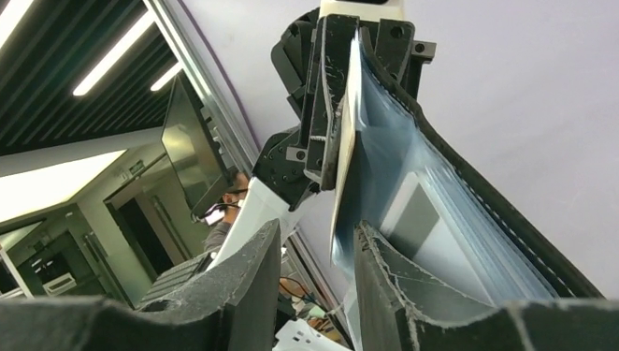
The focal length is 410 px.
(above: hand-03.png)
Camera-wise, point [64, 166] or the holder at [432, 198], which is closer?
the holder at [432, 198]
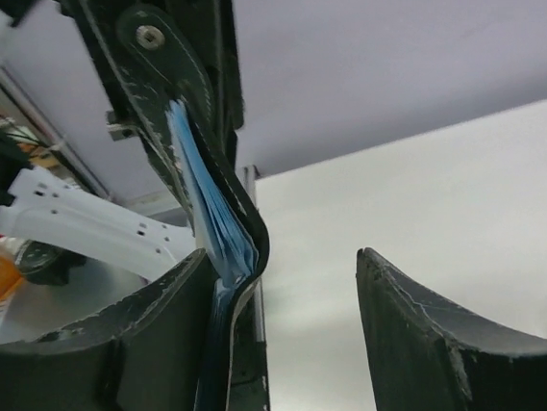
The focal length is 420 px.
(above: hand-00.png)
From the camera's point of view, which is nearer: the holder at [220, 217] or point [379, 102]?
the holder at [220, 217]
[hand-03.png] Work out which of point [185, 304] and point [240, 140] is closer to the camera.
point [185, 304]
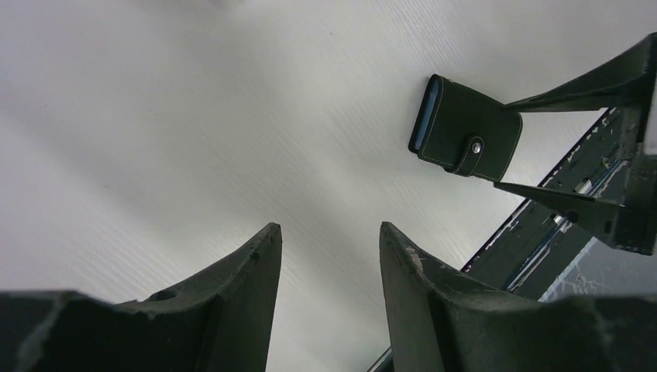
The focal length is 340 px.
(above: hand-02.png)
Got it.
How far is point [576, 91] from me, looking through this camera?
about 8.5 inches
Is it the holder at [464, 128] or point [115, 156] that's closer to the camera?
point [115, 156]
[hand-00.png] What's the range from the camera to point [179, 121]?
about 5.6 inches
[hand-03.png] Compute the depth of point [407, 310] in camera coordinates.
about 2.6 inches
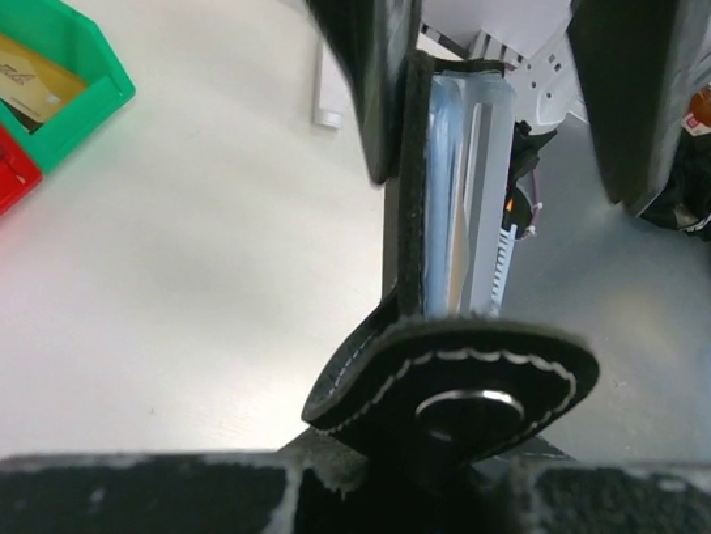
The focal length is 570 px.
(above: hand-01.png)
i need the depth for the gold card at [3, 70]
about 20.5 inches
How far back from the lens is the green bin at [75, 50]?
about 20.7 inches
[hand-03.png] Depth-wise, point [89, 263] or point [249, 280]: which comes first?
point [249, 280]
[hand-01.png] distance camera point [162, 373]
about 18.4 inches
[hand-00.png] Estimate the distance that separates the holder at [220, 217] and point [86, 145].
about 27.4 inches
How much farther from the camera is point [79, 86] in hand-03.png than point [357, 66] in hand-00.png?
102.9 inches
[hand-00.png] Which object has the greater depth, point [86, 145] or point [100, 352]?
point [86, 145]
